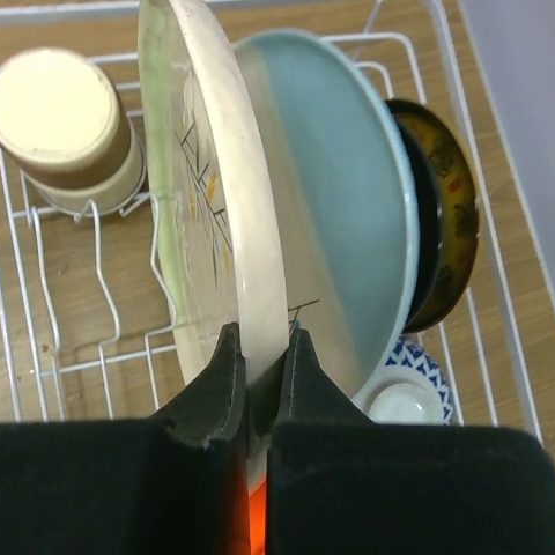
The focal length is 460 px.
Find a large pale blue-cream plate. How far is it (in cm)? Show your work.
Location: (338, 162)
Edge pixels: (307, 33), (376, 367)
Span in the image = sqrt((376 - 307)^2 + (367 - 33)^2) = 341 px
True span ≈ 15.6 cm
Depth = focal length * true span / span in the image = 460 * 15.6 / 341 = 21.0 cm
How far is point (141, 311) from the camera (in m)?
0.339
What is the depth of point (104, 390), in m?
0.329
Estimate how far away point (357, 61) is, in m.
0.390
